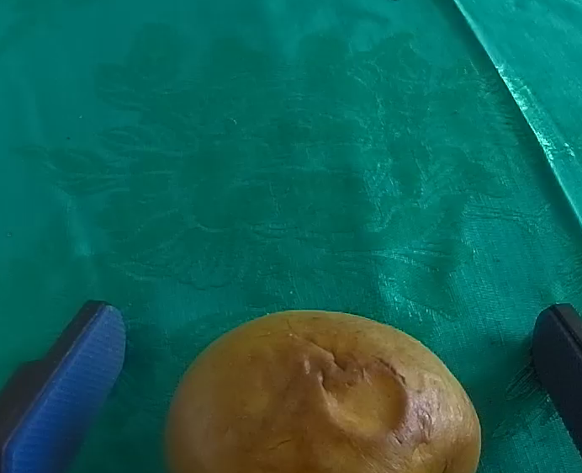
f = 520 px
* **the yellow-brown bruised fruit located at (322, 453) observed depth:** 0.07 m
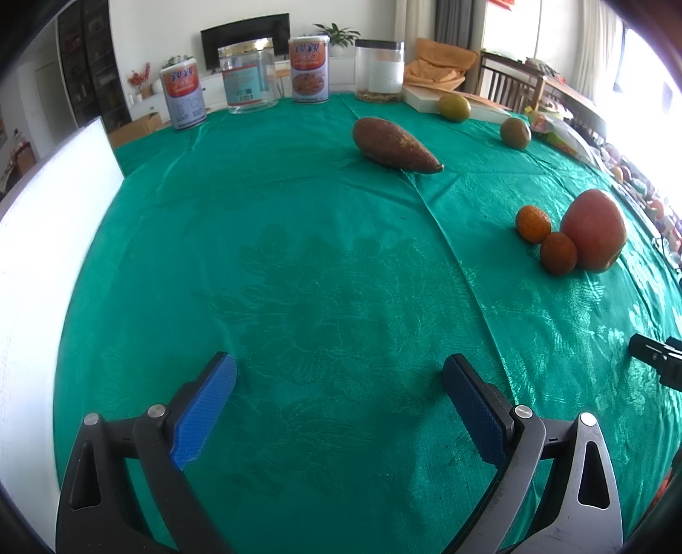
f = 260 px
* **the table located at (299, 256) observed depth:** 0.15 m
